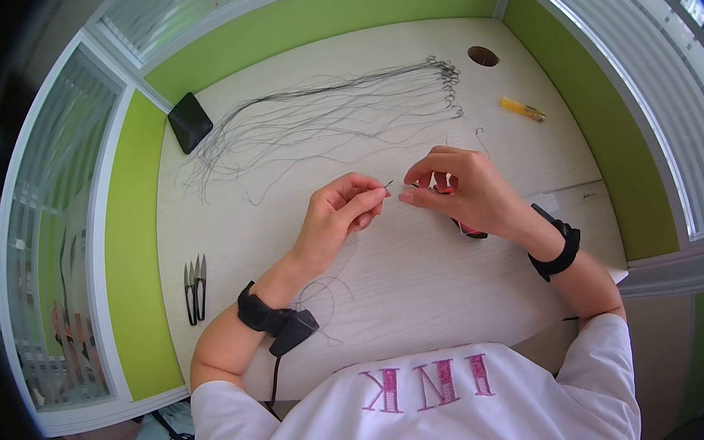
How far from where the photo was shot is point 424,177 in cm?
26.7

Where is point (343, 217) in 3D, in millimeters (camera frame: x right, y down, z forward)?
(-8, -3, 250)

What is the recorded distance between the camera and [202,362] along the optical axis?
0.843 ft

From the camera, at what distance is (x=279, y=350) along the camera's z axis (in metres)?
0.28

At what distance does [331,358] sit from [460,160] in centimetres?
27.5

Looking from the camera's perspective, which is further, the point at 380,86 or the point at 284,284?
the point at 380,86

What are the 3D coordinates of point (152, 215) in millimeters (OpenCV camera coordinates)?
(-378, -8, 379)

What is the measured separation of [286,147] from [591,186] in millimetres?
503

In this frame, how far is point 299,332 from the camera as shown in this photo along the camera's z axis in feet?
0.90

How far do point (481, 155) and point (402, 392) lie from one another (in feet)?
0.79

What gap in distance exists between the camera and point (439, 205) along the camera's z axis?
227 millimetres

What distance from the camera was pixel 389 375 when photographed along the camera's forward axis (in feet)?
0.73

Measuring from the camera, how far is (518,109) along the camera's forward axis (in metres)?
0.33

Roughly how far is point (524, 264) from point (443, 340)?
14.5cm

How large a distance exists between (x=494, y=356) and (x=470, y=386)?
1.82 inches

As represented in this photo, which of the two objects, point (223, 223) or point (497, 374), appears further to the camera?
point (223, 223)

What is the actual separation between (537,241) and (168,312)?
1.768 ft

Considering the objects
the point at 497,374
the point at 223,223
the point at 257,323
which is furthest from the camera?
the point at 223,223

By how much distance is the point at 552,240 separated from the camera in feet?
0.62

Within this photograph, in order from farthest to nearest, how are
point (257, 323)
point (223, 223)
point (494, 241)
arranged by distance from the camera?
point (223, 223) → point (494, 241) → point (257, 323)

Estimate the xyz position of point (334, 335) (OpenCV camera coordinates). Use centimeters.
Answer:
(-2.4, 14.7, 30.4)

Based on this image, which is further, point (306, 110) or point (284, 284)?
point (306, 110)

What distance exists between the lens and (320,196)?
0.874 feet
